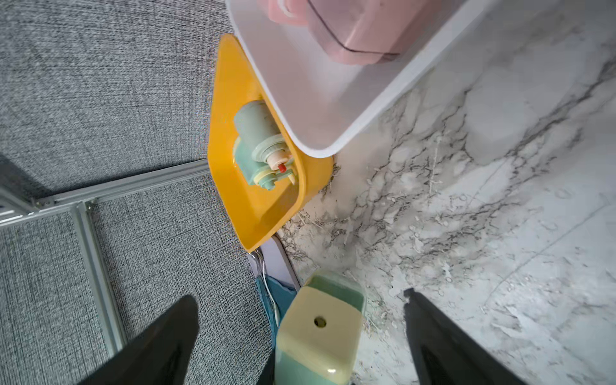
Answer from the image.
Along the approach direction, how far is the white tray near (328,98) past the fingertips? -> 8.2 inches.
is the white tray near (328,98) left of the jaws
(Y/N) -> N.
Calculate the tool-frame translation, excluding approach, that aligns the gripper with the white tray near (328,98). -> 1.2 inches right / 2.4 inches up.
